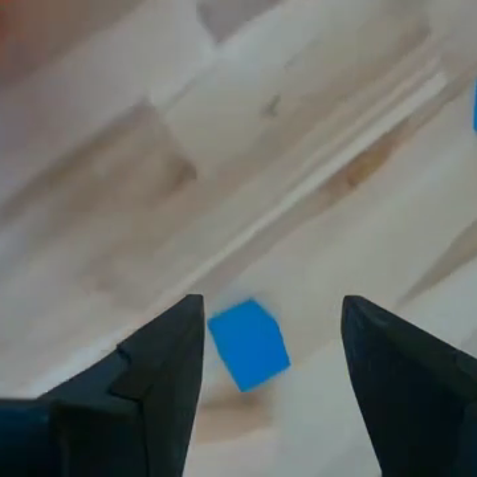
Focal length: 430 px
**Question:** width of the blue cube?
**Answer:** Maybe 37 millimeters.

